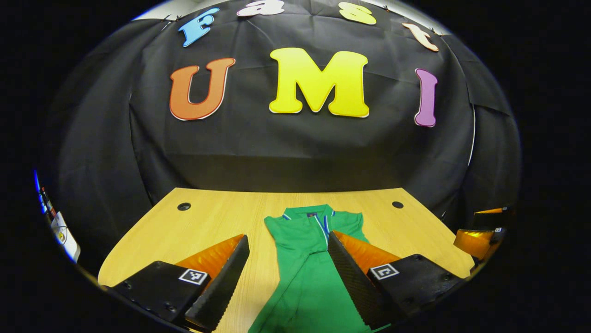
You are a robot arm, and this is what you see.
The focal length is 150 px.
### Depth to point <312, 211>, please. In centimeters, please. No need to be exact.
45 cm

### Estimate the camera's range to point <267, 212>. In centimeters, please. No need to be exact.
45 cm

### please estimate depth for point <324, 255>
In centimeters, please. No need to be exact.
28 cm

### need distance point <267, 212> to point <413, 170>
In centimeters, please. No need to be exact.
69 cm

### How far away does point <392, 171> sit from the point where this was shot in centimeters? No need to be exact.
55 cm

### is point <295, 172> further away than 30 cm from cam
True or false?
True

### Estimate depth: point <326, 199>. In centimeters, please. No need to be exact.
52 cm

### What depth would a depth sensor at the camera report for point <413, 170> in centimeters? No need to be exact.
54 cm

